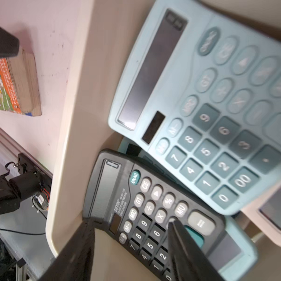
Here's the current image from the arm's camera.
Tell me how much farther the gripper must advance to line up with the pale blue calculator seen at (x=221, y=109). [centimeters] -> approximately 6.0 cm
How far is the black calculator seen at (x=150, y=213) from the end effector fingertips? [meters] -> approximately 0.089 m
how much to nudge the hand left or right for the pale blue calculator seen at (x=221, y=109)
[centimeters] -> 6.8 cm to the right
